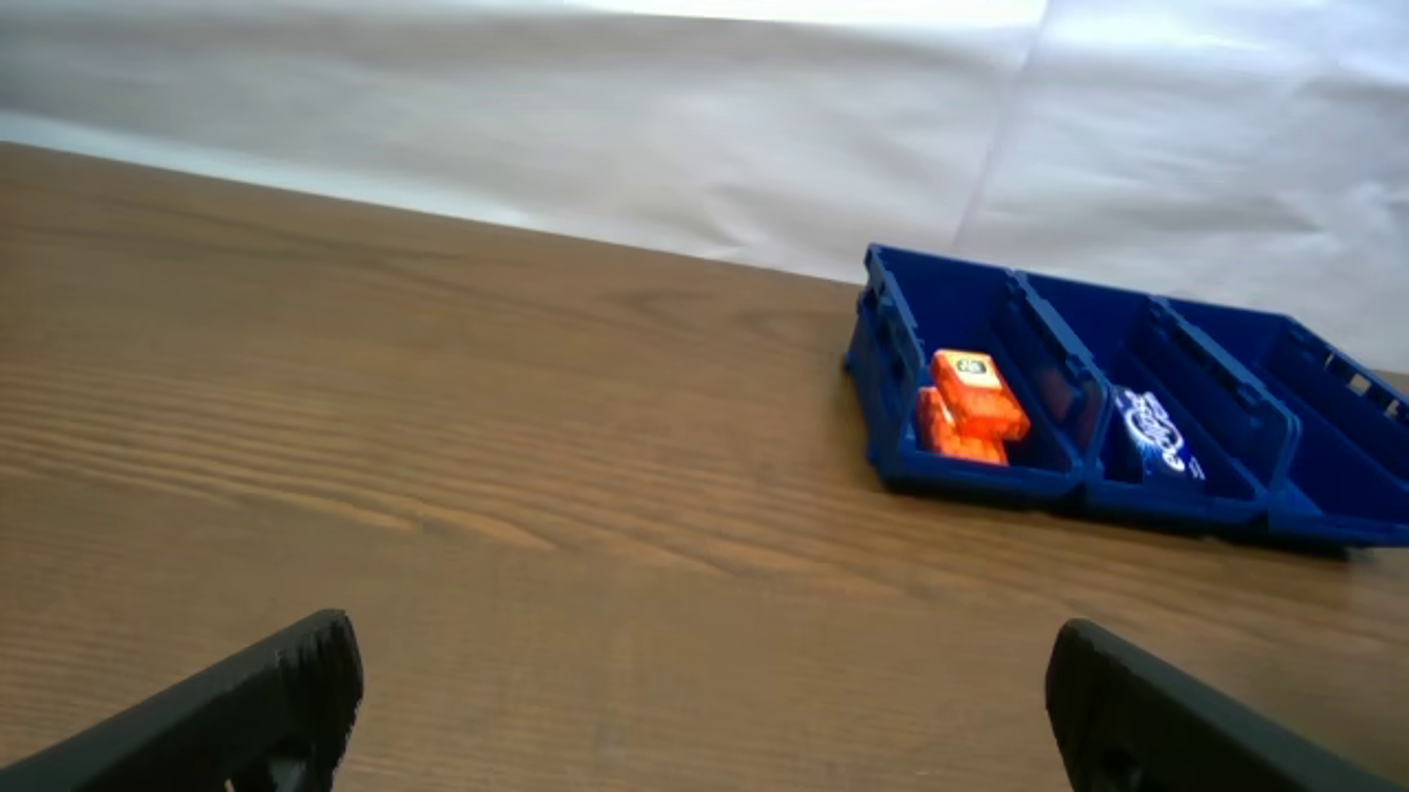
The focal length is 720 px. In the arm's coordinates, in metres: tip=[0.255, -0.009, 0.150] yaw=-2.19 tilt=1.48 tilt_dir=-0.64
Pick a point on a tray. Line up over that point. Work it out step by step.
Tray: pixel (967, 467)
Going straight down, the gripper lands: below the image
Gap right in the image ~ 0.151 m
Gap up in the image ~ 0.233 m
Image right, in the arm's axes = (cos(yaw), sin(yaw)) = (cos(-2.19), sin(-2.19)) = (-0.580, -0.814)
Image up, in the arm's axes = (-sin(yaw), cos(yaw)) = (0.814, -0.580)
Move = gap right * image right + gap up * image up = 0.151 * (-0.580, -0.814) + 0.233 * (0.814, -0.580) = (0.102, -0.258) m
New position = tip + move = (0.255, -0.009) + (0.102, -0.258) = (0.357, -0.267) m
Length of the move = sqrt(0.102**2 + (-0.258)**2) = 0.277 m
Lined up before the move (within 0.02 m)? 0.277 >= 0.02, so no
